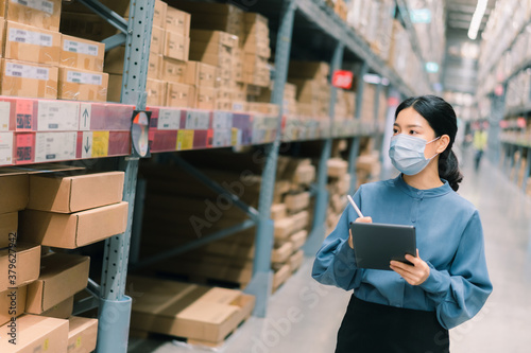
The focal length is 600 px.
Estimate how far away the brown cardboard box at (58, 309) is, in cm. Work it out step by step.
Opposite edges: (40, 315), (73, 296)
True span ≈ 16.6 cm
Span in the image = √((73 − 40)² + (315 − 296)²) = 38 px
Depth = focal length × true span / span in the image = 600 × 16.6 / 38 = 262.1 cm
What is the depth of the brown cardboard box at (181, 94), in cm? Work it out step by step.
Opposite edges: (165, 94), (194, 94)
True span ≈ 16.5 cm
Span in the image = 194 − 165 = 29 px
Depth = focal length × true span / span in the image = 600 × 16.5 / 29 = 341.4 cm
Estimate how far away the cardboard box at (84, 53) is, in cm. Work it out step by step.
Opposite edges: (60, 49), (104, 57)
True span ≈ 18.2 cm
Span in the image = √((104 − 60)² + (57 − 49)²) = 45 px
Depth = focal length × true span / span in the image = 600 × 18.2 / 45 = 242.7 cm
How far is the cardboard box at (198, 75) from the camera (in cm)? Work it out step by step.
Opposite edges: (184, 74), (216, 74)
True span ≈ 18.7 cm
Span in the image = 216 − 184 = 32 px
Depth = focal length × true span / span in the image = 600 × 18.7 / 32 = 350.6 cm
